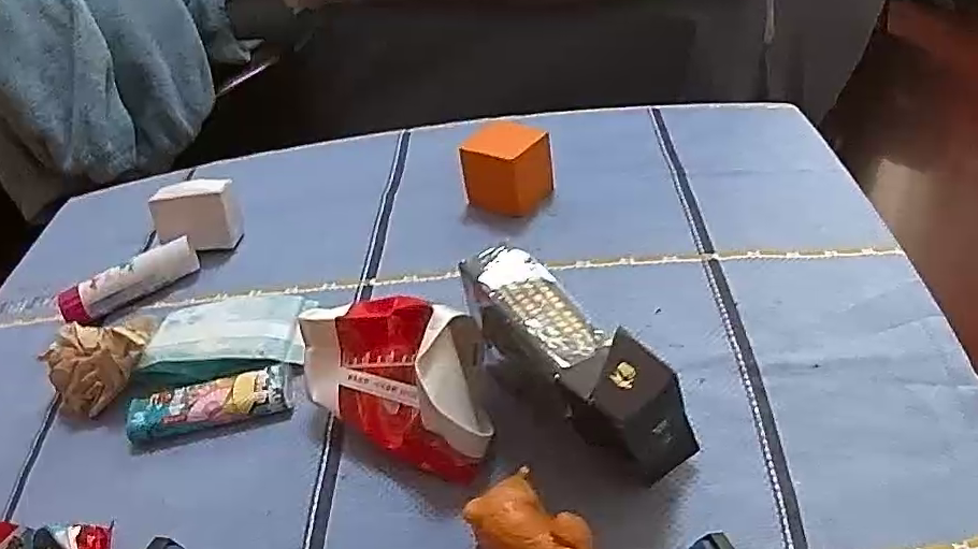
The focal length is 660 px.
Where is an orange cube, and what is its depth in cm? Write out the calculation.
Position in the image: (507, 167)
Endpoints: (461, 175), (552, 164)
Size in pixels = √((552 − 461)² + (175 − 164)²) = 92 px
True size ≈ 4.8 cm
Distance = focal length × true size ÷ size in pixels = 660 × 4.8 ÷ 92 = 34.4 cm
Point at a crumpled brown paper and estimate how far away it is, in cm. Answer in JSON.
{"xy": [91, 365], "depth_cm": 28.3}
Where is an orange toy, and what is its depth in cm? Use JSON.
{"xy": [537, 537], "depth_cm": 18.9}
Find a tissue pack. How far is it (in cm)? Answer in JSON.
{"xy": [226, 333], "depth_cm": 29.5}
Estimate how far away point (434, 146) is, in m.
0.406
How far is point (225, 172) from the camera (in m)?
0.444
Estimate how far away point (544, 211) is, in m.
0.335
